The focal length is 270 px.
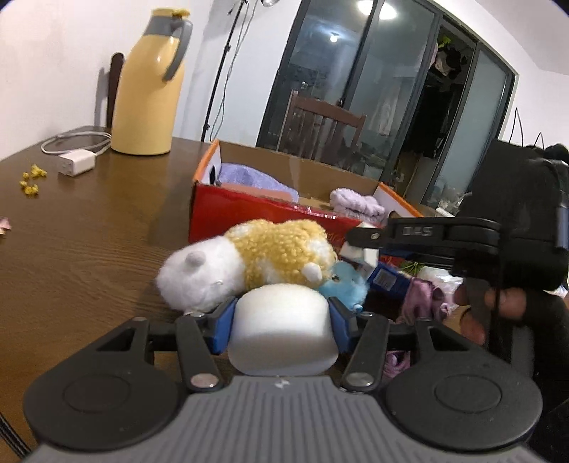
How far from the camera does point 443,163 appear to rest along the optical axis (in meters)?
2.19

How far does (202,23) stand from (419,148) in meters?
2.30

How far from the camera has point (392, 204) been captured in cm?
45.1

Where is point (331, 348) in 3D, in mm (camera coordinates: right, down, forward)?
(23, 52, 117)

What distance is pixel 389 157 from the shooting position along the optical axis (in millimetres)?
2116

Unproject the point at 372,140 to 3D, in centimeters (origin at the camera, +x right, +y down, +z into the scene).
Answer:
(77.4, -84.4, 210.5)

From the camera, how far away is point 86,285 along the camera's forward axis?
17.5cm

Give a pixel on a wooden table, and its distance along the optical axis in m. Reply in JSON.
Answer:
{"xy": [89, 221], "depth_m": 0.244}

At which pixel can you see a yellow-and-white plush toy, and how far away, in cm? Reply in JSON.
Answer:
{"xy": [256, 260], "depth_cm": 18.9}

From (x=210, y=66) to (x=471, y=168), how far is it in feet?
8.62

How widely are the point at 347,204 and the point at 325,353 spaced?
13.66 inches

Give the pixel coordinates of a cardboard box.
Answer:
(256, 214)

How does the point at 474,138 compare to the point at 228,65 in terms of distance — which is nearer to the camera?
the point at 228,65

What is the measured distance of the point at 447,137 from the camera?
205.4cm

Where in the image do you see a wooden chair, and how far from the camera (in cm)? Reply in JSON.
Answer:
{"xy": [320, 124], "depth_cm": 136.9}

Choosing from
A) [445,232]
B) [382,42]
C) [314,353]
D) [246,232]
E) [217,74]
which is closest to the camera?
[314,353]

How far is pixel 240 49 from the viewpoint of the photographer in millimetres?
1528

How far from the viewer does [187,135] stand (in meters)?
1.81

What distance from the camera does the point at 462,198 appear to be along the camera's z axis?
0.69 metres

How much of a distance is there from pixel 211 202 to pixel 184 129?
6.118 ft

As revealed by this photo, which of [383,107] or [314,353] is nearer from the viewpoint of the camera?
[314,353]
